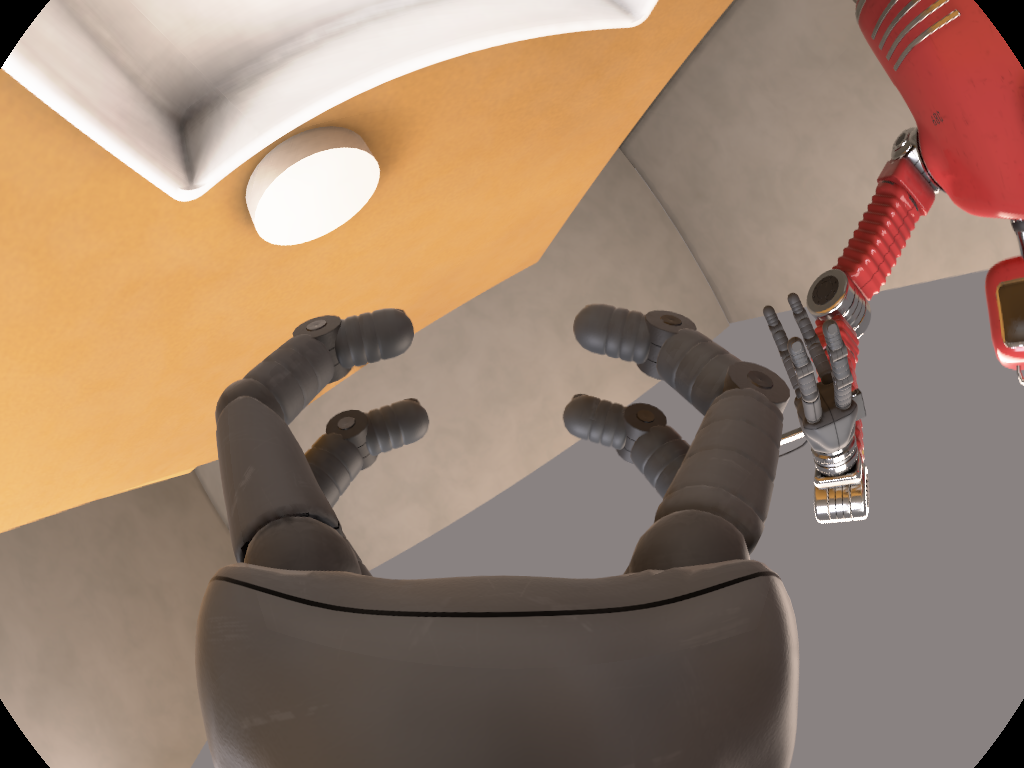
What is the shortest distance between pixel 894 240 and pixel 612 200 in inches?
86.03

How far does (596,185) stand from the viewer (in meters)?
2.218

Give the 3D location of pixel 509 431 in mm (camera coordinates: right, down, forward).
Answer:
(-15, 279, 2117)

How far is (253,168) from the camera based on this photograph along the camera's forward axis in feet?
0.477

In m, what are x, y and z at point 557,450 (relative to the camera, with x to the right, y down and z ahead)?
(0.276, 0.403, 2.162)

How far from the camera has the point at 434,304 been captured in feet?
2.459

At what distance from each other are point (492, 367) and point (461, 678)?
208.7 cm

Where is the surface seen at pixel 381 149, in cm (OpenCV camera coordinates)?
(-9.2, -16.6, 20.8)

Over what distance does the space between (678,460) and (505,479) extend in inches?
82.08

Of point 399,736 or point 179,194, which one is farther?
point 179,194

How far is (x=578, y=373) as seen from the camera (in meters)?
2.184

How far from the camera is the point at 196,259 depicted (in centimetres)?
17.1

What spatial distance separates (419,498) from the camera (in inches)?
80.05

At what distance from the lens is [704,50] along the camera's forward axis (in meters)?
1.153

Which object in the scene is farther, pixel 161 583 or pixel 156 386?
pixel 161 583

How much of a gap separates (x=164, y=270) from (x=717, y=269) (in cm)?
280.0

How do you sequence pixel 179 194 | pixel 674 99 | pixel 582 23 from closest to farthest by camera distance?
pixel 179 194
pixel 582 23
pixel 674 99

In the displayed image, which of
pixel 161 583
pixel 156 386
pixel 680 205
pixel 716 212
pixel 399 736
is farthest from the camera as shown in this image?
pixel 680 205

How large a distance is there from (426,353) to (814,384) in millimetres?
1966

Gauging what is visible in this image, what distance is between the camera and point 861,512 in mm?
261

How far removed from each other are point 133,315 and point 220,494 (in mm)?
2506

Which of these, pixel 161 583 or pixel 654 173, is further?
pixel 654 173

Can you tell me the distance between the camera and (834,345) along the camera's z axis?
21.5cm
